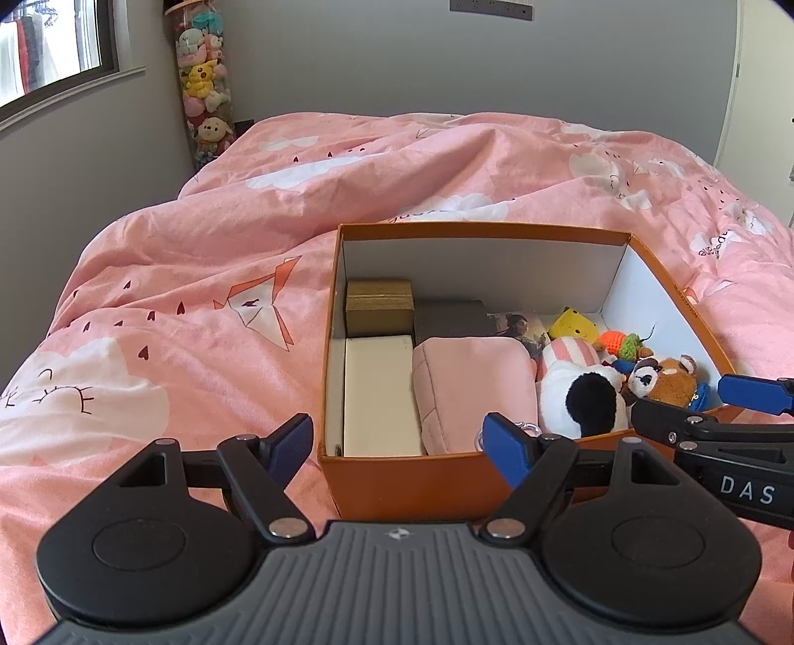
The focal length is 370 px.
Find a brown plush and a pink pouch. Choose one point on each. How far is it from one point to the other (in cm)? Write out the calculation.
Brown plush: at (668, 381), depth ≈ 22.3 cm
Pink pouch: at (464, 379), depth ≈ 26.0 cm
Gap in the image plane ≈ 15.7 cm
Depth gap = 26.0 − 22.3 = 3.7 cm
Straight-line distance = √(gap in the image plane² + depth gap²) = √(15.7² + 3.7²) = 16.1 cm
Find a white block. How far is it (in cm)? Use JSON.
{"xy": [381, 417], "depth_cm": 27.9}
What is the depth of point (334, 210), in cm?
46.5
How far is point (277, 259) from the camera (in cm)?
41.1
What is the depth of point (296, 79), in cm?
159.0
